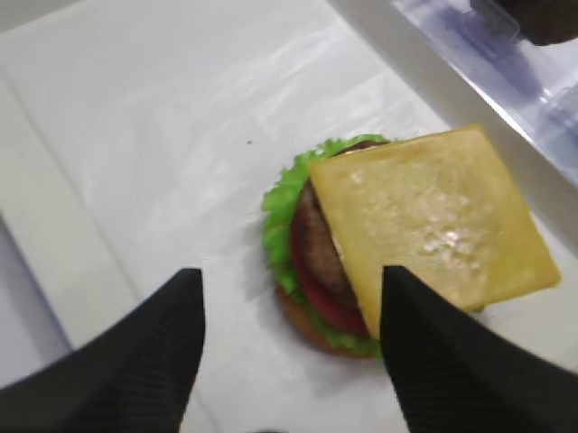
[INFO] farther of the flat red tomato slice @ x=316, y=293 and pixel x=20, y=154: pixel x=20, y=154
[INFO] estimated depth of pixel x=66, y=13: 29cm
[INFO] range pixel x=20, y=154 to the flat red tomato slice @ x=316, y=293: 18cm
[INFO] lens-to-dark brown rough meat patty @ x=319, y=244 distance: 19cm
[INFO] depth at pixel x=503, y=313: 23cm
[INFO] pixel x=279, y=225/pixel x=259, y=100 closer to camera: pixel x=279, y=225
